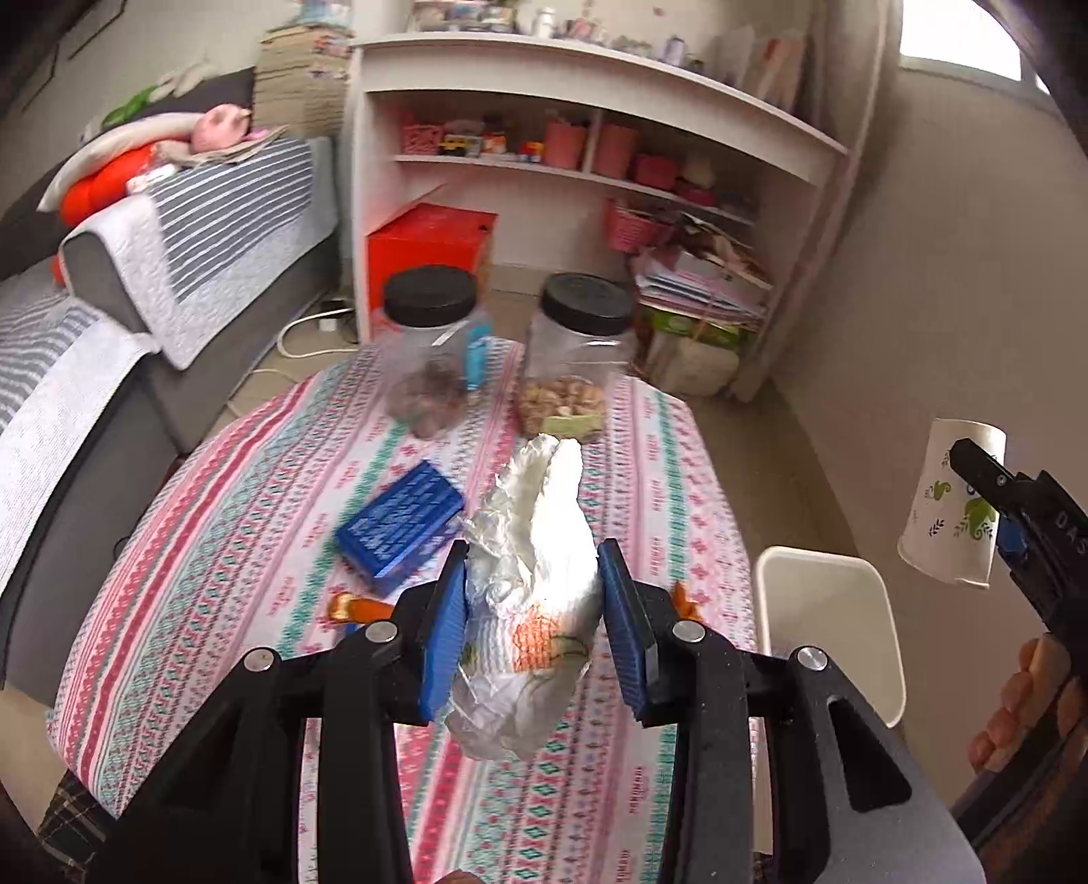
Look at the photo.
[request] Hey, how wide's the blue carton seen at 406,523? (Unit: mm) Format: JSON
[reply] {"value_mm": 67}
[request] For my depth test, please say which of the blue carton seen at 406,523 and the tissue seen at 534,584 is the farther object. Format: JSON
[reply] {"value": "blue carton"}
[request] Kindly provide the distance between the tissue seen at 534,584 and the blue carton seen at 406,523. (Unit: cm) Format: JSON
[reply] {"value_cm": 24.8}
